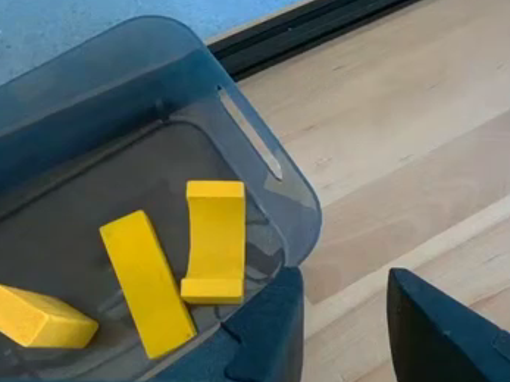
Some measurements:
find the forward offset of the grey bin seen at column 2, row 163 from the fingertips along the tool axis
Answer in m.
approx. 0.152 m
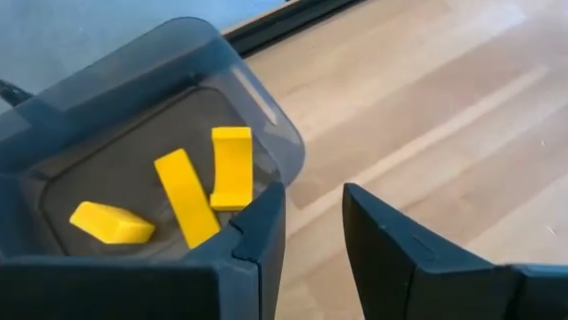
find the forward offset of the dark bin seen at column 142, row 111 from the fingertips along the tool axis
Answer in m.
approx. 0.176 m
